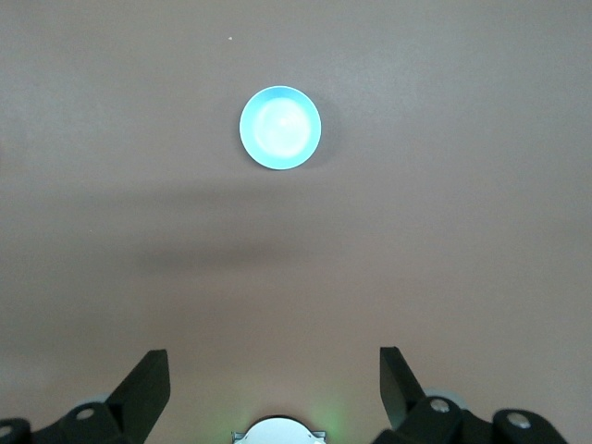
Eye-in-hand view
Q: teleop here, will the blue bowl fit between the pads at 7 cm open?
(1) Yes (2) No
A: (2) No
